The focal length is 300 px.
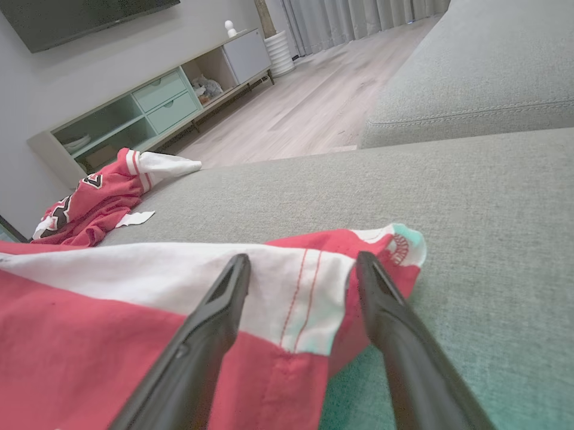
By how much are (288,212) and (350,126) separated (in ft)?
4.16

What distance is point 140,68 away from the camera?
2345 mm

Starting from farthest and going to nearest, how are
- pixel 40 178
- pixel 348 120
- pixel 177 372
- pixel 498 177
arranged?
pixel 40 178
pixel 348 120
pixel 498 177
pixel 177 372

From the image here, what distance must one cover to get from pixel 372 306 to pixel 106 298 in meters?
0.12

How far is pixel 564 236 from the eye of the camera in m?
0.13

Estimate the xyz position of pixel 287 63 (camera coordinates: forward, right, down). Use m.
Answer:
(3.175, 0.006, -1.573)

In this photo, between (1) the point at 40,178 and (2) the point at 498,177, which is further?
(1) the point at 40,178

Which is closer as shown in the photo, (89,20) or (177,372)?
(177,372)

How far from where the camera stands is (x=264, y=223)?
0.811ft

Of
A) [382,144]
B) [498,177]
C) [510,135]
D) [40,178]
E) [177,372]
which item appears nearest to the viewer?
[177,372]

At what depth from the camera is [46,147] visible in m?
1.74

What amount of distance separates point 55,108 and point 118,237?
2137 millimetres

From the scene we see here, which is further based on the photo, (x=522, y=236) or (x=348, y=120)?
(x=348, y=120)

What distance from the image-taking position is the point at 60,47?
193.9cm

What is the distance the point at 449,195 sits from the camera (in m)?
0.19

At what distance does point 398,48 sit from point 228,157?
5.337 feet

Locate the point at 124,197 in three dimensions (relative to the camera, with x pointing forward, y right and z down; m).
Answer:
(0.423, -0.228, -0.023)

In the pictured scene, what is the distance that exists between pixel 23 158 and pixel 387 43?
2820 millimetres

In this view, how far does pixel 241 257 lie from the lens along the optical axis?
0.11m

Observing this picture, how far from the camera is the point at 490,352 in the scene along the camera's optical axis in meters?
0.10

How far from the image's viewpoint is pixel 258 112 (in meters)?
2.34

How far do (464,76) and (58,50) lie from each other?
2.42 meters

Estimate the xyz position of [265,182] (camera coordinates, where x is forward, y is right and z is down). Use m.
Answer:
(0.325, -0.023, -0.035)
